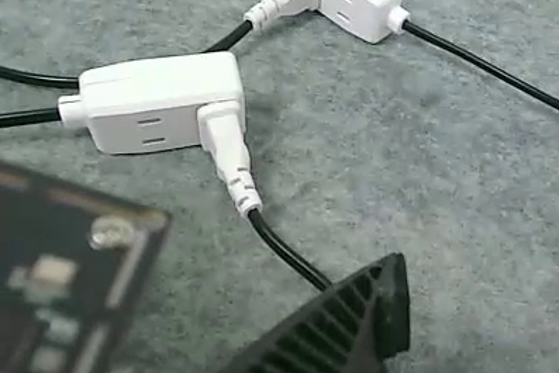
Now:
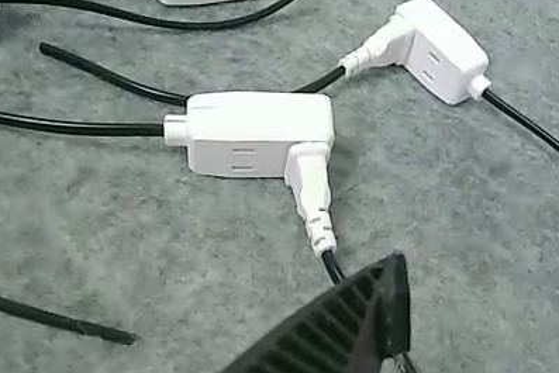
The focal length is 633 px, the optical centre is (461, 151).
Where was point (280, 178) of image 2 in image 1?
[197, 145]
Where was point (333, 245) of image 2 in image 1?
[257, 203]
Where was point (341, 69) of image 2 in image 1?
[248, 24]
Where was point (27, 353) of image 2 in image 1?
out of view
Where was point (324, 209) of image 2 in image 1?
[244, 168]
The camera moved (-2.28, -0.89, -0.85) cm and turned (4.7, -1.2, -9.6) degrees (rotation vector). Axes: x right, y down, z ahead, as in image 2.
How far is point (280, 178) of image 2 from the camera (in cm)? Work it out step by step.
Match in image 1: (197, 145)
Lens distortion: small
Corrected for the turn = (197, 145) rotated by (-4.7, 1.2, 9.6) degrees = (213, 154)
Disparity in x = 213 - 280 = -67 px
Pixels from centre = 213 - 461 = -248 px
Depth = (focal length * move right - pixels from centre * move ahead) / disparity = (633 * (-2.28) - (-248) * (-0.85)) / (-67) = (-1443.24 - 210.8) / (-67) = -1654.04 / (-67) = 24.7 cm
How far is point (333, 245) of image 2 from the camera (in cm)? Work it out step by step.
Match in image 1: (257, 203)
Lens distortion: small
Corrected for the turn = (257, 203) rotated by (-4.7, 1.2, 9.6) degrees = (260, 221)
Disparity in x = 260 - 333 = -73 px
Pixels from centre = 260 - 461 = -201 px
Depth = (focal length * move right - pixels from centre * move ahead) / disparity = (633 * (-2.28) - (-201) * (-0.85)) / (-73) = (-1443.24 - 170.85) / (-73) = -1614.09 / (-73) = 22.1 cm
